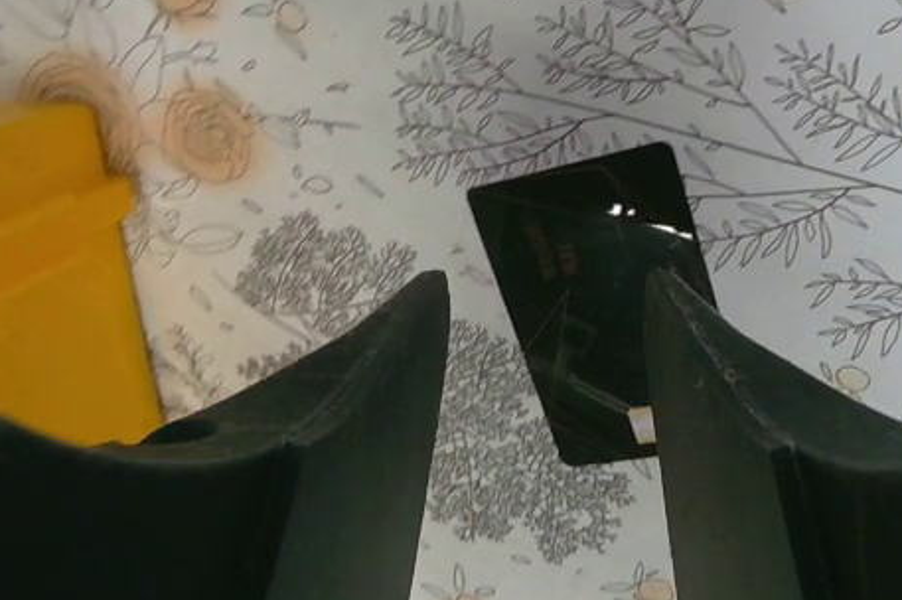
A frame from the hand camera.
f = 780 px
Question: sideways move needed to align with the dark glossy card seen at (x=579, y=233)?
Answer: 0.8 cm to the right

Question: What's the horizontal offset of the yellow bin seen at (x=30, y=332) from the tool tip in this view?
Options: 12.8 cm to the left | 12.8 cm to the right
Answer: 12.8 cm to the left

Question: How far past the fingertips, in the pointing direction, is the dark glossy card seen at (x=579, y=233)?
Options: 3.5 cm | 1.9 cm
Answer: 3.5 cm

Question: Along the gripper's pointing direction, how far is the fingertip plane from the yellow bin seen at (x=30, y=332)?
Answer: 1.4 cm

